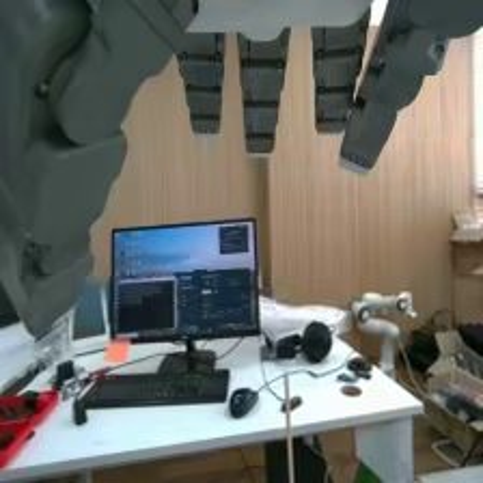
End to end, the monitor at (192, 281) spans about 53.4 cm.
